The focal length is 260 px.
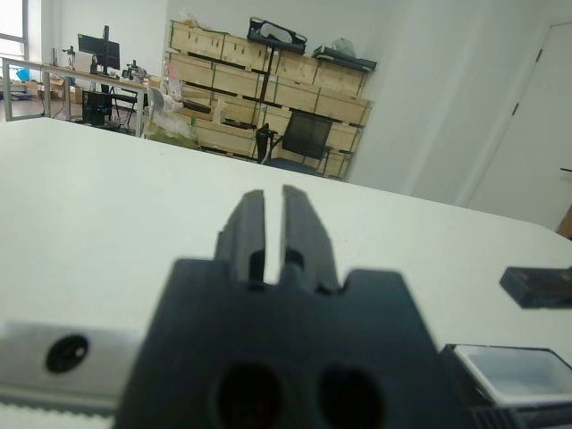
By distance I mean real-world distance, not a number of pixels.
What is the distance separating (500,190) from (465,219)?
2.442 m

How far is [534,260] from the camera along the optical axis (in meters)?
0.457

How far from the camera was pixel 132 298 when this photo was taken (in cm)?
17.8

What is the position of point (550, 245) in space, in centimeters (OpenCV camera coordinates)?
(63.0, 6.7, 57.7)

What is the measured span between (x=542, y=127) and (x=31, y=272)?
3.141 metres

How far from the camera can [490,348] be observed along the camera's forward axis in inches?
7.25

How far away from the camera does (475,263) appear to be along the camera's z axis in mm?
381

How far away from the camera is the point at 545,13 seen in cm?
210.4

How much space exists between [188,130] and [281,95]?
2.783 feet

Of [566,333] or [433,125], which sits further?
[433,125]

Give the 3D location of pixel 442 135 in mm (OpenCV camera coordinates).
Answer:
(1661, -776, 2534)

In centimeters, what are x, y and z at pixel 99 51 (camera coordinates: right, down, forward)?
(-174.7, -168.5, 266.9)

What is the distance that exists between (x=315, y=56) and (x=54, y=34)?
2.953m

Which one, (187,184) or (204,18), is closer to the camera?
(187,184)

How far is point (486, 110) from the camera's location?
2.422m

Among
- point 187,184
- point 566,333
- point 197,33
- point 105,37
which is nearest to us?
point 566,333

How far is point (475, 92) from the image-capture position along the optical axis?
2.377 meters

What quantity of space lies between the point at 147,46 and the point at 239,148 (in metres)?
1.680

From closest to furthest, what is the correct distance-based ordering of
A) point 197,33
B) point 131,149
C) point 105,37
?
point 131,149 < point 197,33 < point 105,37

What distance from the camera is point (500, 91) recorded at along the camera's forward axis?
235.4 centimetres

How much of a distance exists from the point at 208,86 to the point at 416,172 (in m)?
2.180

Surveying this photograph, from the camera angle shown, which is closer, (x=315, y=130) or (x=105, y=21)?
(x=315, y=130)

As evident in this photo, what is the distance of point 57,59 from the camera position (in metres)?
2.908
